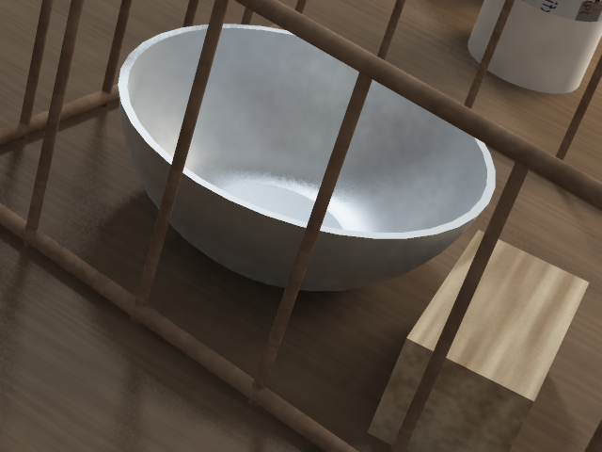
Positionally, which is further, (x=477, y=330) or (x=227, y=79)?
(x=227, y=79)

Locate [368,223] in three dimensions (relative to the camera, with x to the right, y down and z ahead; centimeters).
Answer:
(2.5, -0.1, 49.1)

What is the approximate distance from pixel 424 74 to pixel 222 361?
0.860 ft

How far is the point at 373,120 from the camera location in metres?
0.507

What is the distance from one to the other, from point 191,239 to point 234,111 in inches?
3.47

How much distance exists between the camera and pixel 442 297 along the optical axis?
406 mm

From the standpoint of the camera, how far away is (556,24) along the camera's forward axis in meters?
0.625

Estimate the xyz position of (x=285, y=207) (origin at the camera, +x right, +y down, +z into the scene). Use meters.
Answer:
(-0.006, -0.007, 0.488)

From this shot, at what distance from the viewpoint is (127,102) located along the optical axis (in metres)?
0.428

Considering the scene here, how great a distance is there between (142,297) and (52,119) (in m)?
0.061

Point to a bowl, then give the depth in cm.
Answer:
[286, 154], 50.8 cm

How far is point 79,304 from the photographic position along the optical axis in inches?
16.37

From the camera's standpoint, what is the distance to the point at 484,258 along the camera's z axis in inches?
13.26

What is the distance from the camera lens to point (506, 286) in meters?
0.421

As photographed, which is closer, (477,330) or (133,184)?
(477,330)

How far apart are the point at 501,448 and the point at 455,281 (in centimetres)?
5.7

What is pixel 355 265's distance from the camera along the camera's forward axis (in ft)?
1.353
